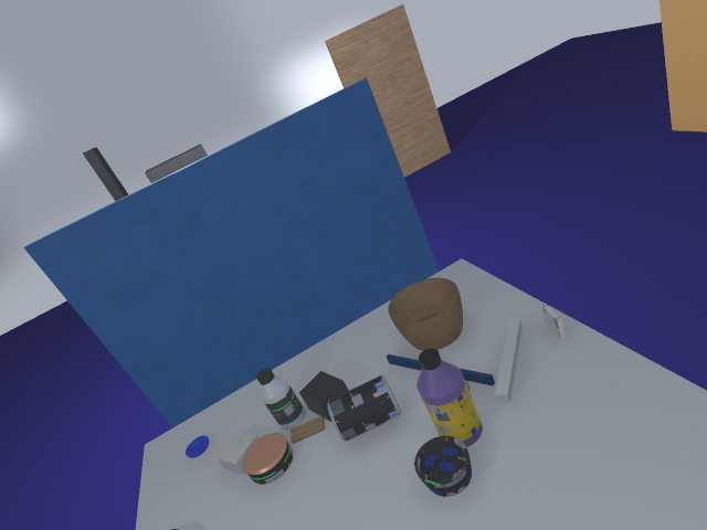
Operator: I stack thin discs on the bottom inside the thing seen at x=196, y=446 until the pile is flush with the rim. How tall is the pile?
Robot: 0.8cm
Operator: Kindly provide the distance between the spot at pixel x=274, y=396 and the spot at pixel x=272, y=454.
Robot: 9.9cm
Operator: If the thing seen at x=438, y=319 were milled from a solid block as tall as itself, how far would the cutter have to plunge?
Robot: 7.9cm
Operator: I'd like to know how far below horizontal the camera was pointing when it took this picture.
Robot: 25°
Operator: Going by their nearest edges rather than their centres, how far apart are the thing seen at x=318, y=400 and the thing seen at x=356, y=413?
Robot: 1.8cm
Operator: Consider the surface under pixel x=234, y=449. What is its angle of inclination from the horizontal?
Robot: 0°
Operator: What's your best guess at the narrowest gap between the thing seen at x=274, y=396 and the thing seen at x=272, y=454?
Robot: 3.1cm
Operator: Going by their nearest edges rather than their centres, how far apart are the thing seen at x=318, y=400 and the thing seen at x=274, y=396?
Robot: 0.9cm
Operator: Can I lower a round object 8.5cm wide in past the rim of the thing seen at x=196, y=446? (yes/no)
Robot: no
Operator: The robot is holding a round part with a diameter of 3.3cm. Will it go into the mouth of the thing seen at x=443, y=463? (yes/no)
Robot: yes
